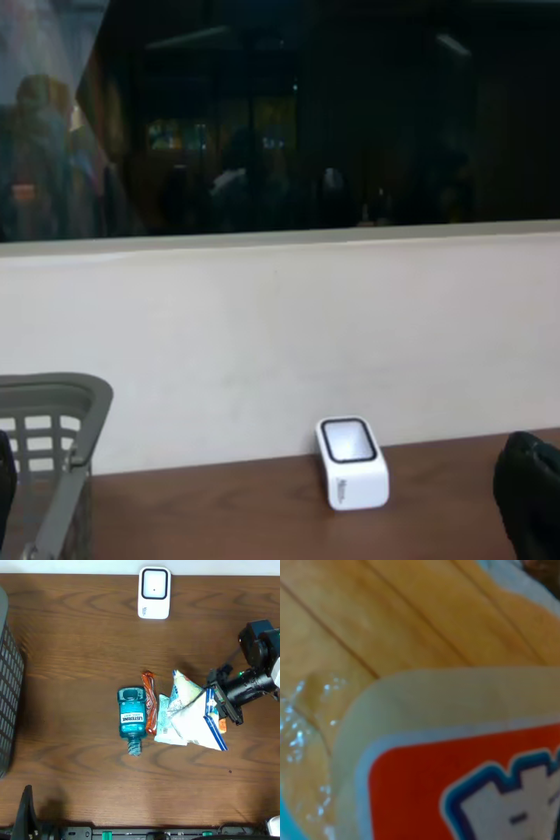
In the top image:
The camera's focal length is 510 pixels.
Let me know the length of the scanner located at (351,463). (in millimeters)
132
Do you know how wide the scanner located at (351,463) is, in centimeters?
8.8
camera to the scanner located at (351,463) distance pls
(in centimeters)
71.3
